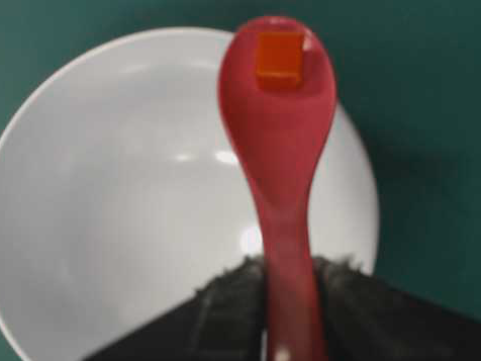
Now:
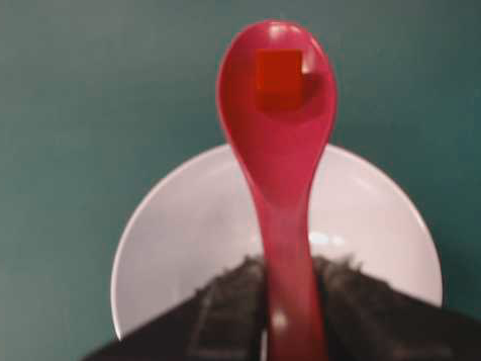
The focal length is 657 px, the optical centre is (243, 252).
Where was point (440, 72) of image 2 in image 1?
out of view
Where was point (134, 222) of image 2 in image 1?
[5, 143]
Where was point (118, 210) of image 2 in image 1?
[8, 101]
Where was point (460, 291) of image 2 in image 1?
[410, 211]
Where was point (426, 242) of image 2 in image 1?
[365, 176]
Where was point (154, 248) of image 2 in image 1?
[36, 169]
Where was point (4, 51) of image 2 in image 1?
out of view
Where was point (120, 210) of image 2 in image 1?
[11, 101]
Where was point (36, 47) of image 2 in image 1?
out of view
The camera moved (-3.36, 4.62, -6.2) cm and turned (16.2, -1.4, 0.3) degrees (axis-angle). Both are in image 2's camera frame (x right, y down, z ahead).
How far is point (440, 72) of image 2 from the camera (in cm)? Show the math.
In image 1: out of view, so can't triangulate
Depth ≈ 43.1 cm
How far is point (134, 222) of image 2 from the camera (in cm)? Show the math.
In image 1: (5, 143)
Lens distortion: small
Without the rotation = (5, 143) rotated by (-16.2, 1.4, -0.3) degrees = (24, 331)
Shift in x = 24 - 134 = -110 px
Pixels from centre = 24 - 243 = -219 px
Depth = (focal length × move right - pixels from centre × move ahead) / shift = (657 × (-3.36) - (-219) × (-6.2)) / (-110) = (-2207.52 - 1357.8) / (-110) = -3565.32 / (-110) = 32.4 cm
